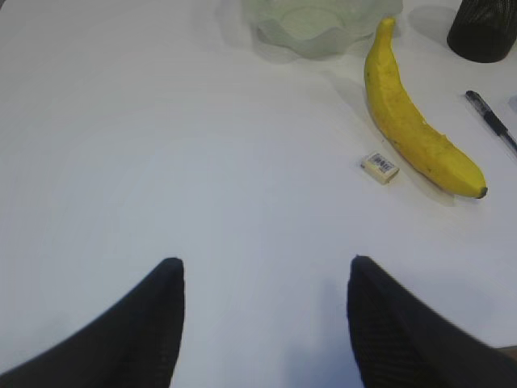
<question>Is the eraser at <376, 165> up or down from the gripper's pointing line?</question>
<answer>down</answer>
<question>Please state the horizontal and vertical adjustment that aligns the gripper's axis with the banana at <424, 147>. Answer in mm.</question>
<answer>159 right; 38 down</answer>
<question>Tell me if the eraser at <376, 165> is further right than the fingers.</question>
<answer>Yes</answer>
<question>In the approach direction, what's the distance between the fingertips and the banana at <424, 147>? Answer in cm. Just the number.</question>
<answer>27.8</answer>
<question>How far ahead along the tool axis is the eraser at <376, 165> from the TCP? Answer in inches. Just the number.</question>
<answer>11.2</answer>
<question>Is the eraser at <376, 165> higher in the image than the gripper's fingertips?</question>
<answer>Yes</answer>
